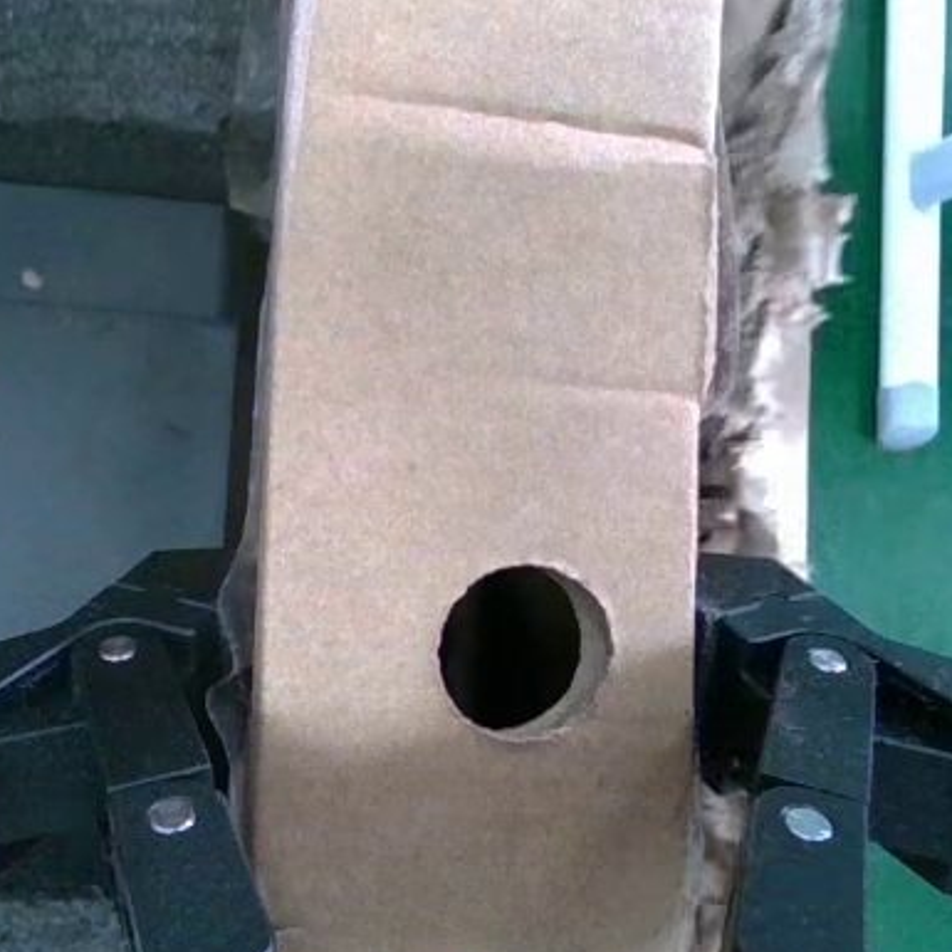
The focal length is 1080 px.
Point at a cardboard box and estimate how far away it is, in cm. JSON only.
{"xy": [493, 248], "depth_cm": 12.3}
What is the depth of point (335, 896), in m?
0.119
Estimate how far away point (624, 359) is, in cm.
12.5
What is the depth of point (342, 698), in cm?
11.9
